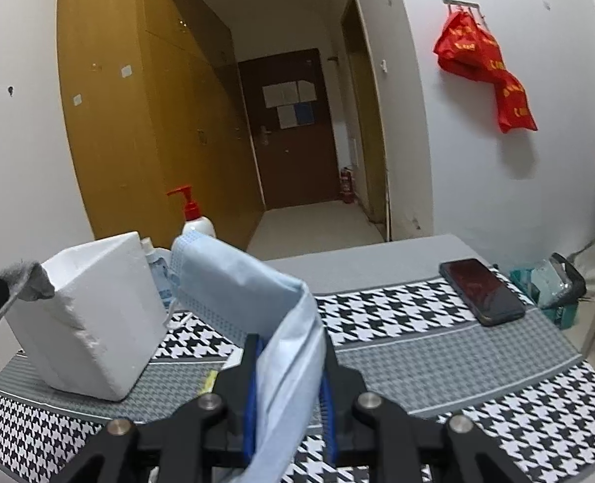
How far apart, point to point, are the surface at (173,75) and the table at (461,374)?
The distance is about 2.02 m.

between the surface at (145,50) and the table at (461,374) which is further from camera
The surface at (145,50) is further.

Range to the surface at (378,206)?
Close to 2.90 m.

